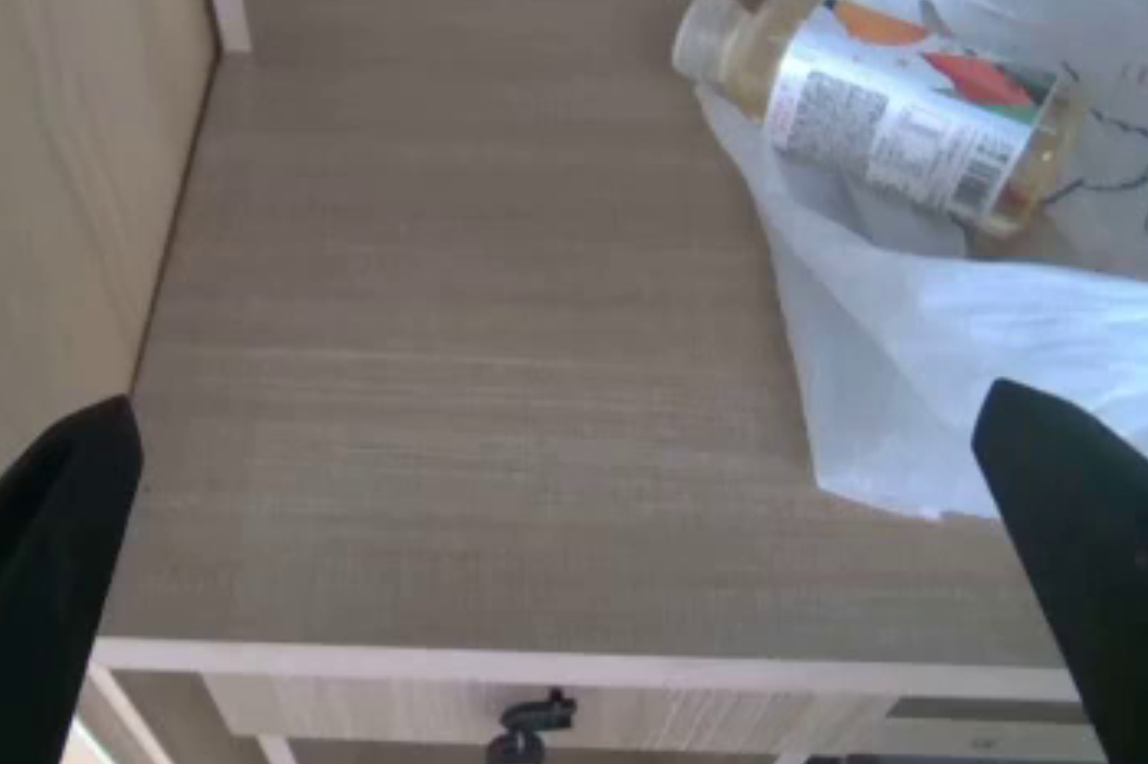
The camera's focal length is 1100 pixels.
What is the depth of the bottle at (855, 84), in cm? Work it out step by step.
True size ≈ 17.1 cm
Edges: (686, 14), (1061, 170)
Size in pixels = √((1061 - 686)² + (170 - 14)²) = 406 px
Distance from the camera = focal length · true size / size in pixels = 1100 · 17.1 / 406 = 46.3 cm
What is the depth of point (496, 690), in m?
0.42
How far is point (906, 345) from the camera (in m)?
0.35
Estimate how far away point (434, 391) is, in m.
0.43
